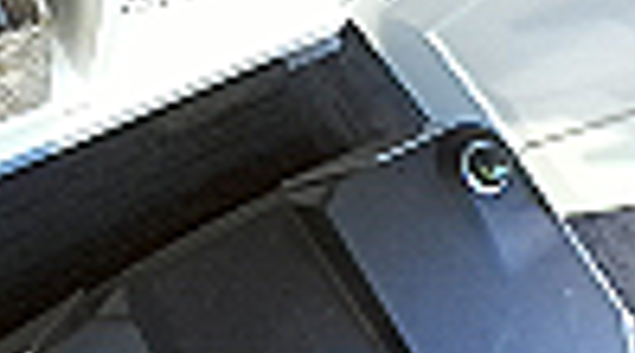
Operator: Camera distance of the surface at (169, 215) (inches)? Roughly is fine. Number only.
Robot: 29
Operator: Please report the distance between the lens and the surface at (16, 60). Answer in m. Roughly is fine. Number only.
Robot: 0.47
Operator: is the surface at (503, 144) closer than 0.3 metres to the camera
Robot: no
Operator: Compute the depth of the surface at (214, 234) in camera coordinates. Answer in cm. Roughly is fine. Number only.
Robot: 55
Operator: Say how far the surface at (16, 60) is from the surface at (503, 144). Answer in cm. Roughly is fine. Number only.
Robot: 49
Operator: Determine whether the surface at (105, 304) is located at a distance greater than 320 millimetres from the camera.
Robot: yes
